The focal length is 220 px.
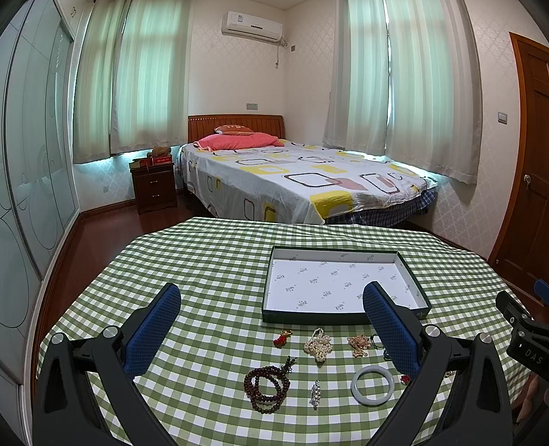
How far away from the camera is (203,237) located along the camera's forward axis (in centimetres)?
62.2

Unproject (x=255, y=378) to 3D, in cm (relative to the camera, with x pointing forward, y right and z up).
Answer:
(25.4, -2.7, -21.9)

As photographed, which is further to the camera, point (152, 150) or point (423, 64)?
point (152, 150)

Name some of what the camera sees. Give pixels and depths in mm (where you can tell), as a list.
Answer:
- brown bead bracelet (267, 388)
- bed (290, 178): 984 mm
- table (208, 263): 509 mm
- pearl string (318, 344)
- gold chain (358, 344)
- sliding wardrobe (24, 170)

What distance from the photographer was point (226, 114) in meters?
2.495

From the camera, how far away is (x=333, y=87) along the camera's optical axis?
1.956 meters

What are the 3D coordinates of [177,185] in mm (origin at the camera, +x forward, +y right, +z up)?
(2360, -1117, 439)

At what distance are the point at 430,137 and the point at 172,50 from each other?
2.679 meters

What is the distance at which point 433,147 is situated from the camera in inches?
52.56

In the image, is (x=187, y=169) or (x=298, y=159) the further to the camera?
(x=187, y=169)

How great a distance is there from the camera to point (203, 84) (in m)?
2.170

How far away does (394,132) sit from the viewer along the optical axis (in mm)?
1626

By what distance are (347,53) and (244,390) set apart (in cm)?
257.5

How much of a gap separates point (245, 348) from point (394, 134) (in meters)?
1.983

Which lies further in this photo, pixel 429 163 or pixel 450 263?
pixel 429 163

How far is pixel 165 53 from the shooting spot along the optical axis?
5.443 feet

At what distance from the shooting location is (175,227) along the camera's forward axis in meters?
0.716

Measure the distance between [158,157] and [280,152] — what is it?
1222 mm
